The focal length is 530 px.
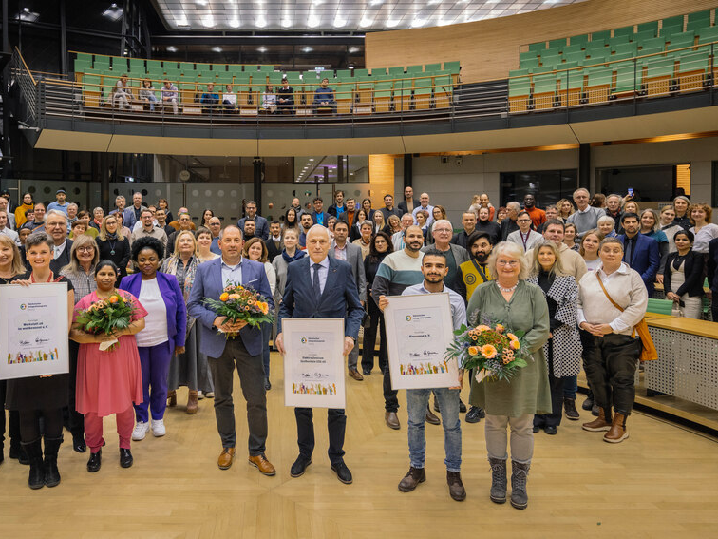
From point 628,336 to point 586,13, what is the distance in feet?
51.5

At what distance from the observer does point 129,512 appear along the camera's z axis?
10.6ft

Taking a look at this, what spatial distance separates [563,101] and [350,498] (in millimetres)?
12085

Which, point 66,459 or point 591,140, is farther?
point 591,140

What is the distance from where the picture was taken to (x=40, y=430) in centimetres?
357

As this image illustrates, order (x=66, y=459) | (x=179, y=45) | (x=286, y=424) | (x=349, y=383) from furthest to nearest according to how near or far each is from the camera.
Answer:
(x=179, y=45), (x=349, y=383), (x=286, y=424), (x=66, y=459)

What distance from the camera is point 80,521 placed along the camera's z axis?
3.08m

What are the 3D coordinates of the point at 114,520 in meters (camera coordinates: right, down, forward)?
(-1.50, 1.53, 3.12)

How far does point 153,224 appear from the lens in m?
6.94

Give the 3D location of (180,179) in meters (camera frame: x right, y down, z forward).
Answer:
(-5.32, -2.69, 15.42)

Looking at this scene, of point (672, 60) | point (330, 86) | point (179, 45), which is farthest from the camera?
point (179, 45)

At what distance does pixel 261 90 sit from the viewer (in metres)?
15.1

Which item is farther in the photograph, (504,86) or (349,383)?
(504,86)

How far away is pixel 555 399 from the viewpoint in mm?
4896

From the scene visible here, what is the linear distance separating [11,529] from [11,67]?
602 inches

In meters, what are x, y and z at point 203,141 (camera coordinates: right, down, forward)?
(-4.10, -3.37, 13.68)

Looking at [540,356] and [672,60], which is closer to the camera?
[540,356]

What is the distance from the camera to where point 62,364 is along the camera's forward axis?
133 inches

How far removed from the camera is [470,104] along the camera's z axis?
14001mm

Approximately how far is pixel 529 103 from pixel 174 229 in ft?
31.6

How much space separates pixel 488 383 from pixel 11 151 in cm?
1535

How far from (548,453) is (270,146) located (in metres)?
11.7

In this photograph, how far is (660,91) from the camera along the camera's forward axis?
1200cm
